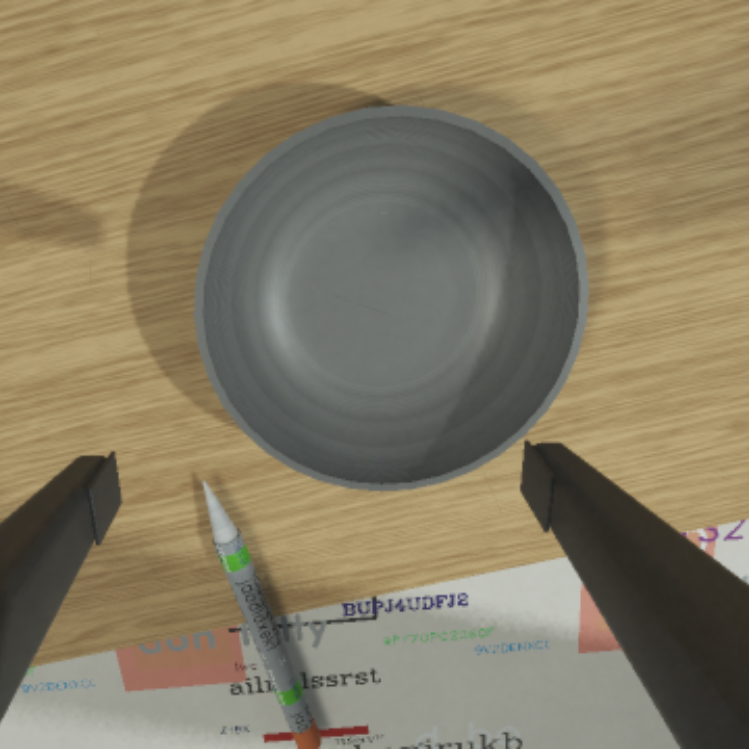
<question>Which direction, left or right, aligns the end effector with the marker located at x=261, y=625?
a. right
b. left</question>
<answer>b</answer>
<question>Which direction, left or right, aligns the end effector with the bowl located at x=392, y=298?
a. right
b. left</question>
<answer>a</answer>
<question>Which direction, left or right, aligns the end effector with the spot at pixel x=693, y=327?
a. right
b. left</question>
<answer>a</answer>
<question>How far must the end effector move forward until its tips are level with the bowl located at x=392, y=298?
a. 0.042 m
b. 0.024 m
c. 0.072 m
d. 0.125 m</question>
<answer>d</answer>
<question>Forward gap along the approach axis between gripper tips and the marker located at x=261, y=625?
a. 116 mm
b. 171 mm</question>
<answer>a</answer>
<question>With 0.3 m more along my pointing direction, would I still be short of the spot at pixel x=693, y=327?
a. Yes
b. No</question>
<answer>b</answer>
